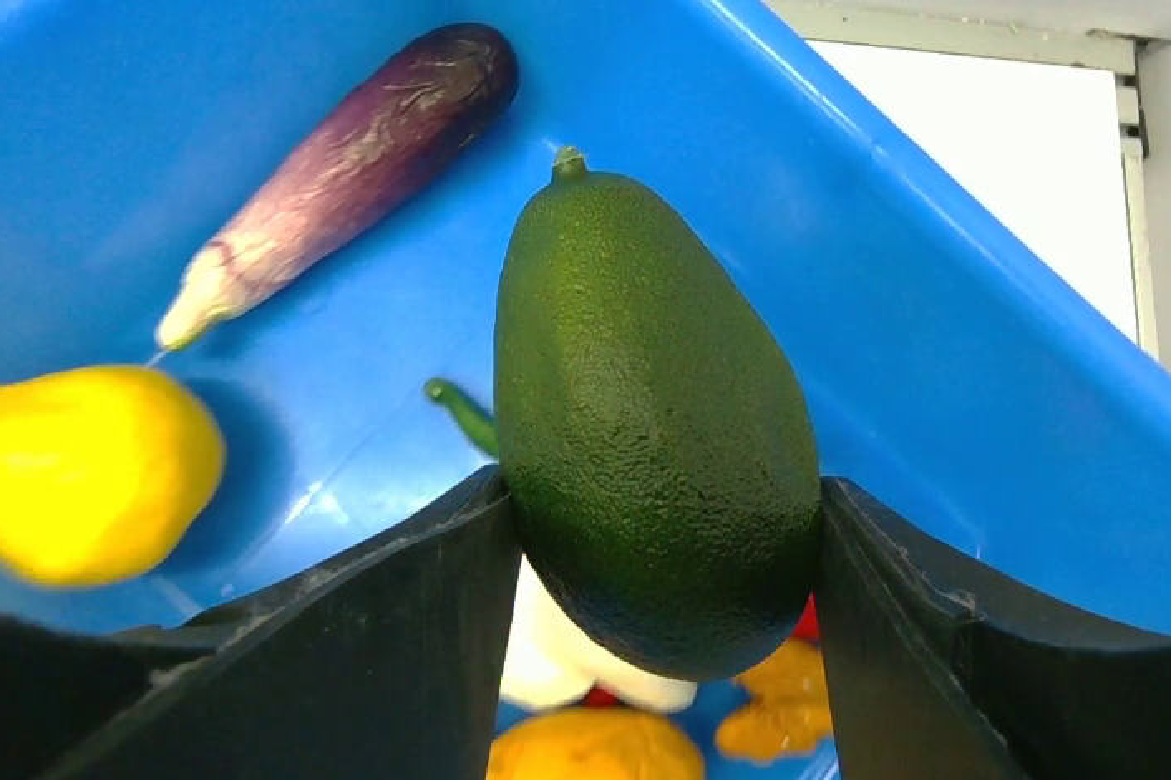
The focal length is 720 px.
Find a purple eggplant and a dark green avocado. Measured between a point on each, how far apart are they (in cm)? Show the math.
Purple eggplant: at (339, 158), depth: about 26.7 cm
Dark green avocado: at (652, 435), depth: about 11.0 cm
Difference across the image: about 15.6 cm
Depth difference = 26.7 - 11.0 = 15.7 cm
Distance = sqrt(difference across the image^2 + depth difference^2) = sqrt(15.6^2 + 15.7^2) = 22.1 cm
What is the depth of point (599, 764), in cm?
23.8
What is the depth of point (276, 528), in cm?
28.0
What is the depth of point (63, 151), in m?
0.21
